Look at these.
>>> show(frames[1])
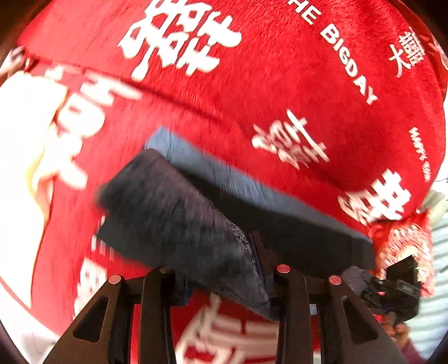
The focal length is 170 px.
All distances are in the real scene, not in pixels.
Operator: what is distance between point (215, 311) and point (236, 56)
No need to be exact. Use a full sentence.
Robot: The distance from point (215, 311) to point (236, 56) is 0.37 meters.
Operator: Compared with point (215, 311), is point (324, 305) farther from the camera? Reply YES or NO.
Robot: NO.
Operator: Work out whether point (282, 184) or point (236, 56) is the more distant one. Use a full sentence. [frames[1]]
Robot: In terms of distance to the camera, between point (282, 184) and point (236, 56) the larger belongs to point (282, 184).
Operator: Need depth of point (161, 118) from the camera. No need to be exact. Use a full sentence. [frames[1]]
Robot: Point (161, 118) lies at roughly 0.26 meters from the camera.
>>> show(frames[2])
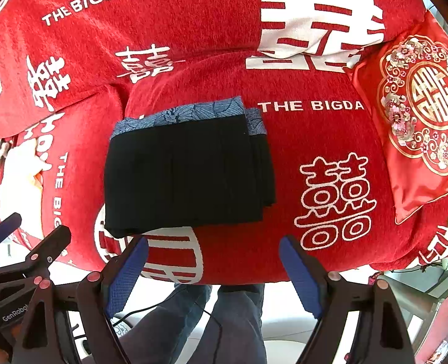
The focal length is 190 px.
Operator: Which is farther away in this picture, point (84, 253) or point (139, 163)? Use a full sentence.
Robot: Comparing point (84, 253) with point (139, 163), the object at greater depth is point (84, 253).
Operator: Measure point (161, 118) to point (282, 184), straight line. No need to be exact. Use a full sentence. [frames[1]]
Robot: Taking depth into account, point (161, 118) and point (282, 184) are 0.26 meters apart.
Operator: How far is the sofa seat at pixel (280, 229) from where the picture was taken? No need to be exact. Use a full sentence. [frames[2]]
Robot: The picture puts the sofa seat at pixel (280, 229) at a depth of 0.32 meters.
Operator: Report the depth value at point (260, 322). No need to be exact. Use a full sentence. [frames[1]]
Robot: The camera sees point (260, 322) at a depth of 0.21 meters.
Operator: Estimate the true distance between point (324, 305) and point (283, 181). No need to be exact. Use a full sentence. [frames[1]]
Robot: The straight-line distance between point (324, 305) and point (283, 181) is 0.31 meters.
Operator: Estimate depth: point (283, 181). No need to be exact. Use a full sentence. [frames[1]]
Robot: From where the picture was taken, point (283, 181) is about 0.35 meters away.
